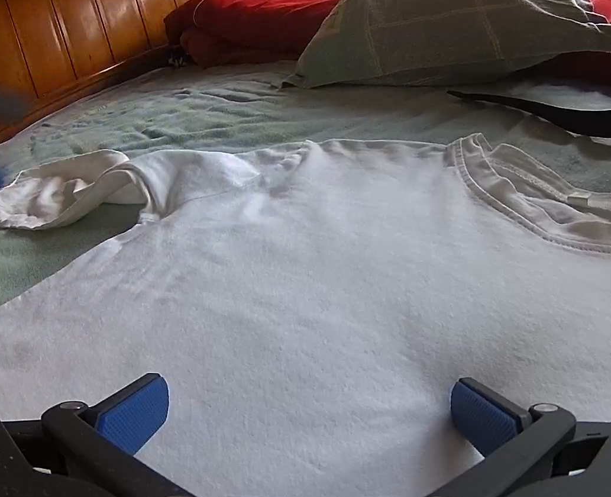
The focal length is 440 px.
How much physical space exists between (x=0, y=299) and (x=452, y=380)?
291 millimetres

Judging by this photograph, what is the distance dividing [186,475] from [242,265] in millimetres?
120

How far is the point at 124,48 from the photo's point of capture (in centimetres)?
112.6

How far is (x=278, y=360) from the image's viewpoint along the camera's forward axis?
169 millimetres

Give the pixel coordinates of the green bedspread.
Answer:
[208, 109]

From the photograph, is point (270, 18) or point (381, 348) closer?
point (381, 348)

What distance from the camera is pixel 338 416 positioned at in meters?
0.141

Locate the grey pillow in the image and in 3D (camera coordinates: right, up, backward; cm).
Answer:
[456, 14], at (17.7, 28.0, -44.7)

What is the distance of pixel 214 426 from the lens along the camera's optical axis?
0.146 metres

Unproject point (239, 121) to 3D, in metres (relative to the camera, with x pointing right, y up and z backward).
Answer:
(-0.076, 0.147, -0.492)

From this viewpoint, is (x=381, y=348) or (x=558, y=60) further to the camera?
(x=558, y=60)

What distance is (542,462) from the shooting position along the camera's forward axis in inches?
2.55

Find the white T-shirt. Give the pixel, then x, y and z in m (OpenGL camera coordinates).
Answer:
(326,286), at (0.010, -0.017, -0.201)

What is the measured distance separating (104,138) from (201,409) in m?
0.531

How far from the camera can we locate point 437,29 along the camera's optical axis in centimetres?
46.4

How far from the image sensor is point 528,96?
409mm

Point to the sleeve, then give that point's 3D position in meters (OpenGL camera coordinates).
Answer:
(54, 194), at (-0.259, 0.059, -0.402)

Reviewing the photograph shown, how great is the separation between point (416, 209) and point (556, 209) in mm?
83

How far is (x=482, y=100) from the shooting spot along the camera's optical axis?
41.0 cm

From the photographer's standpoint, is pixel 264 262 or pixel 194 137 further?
pixel 194 137

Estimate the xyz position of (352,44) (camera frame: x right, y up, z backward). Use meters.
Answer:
(0.062, 0.271, -0.539)
